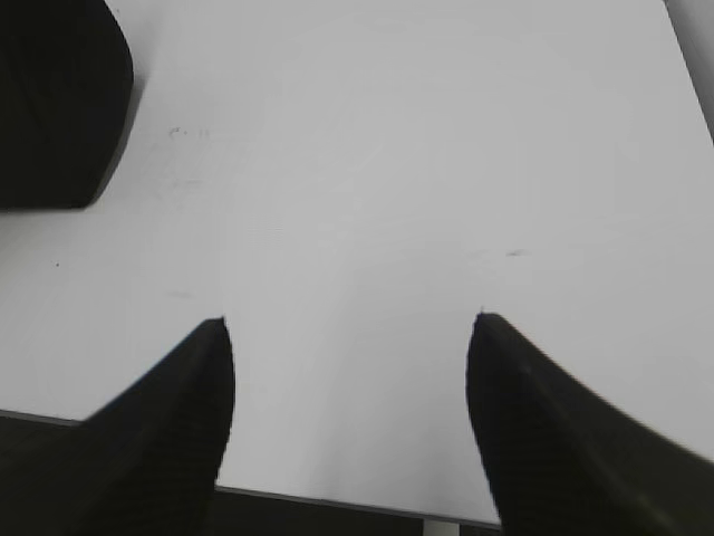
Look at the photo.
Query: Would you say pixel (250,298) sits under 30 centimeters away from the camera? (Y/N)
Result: N
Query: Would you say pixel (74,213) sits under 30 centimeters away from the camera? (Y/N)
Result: N
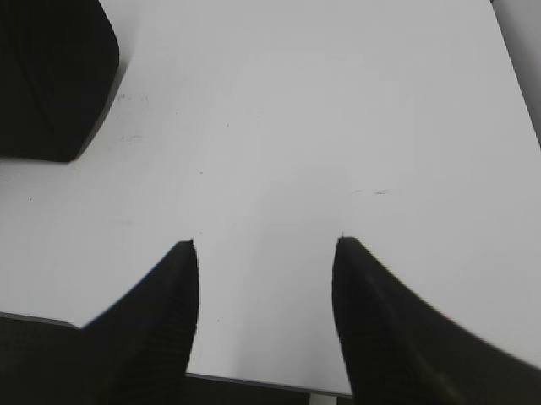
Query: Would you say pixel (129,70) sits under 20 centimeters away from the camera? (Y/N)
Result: N
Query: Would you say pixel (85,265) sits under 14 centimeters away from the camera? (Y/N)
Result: N
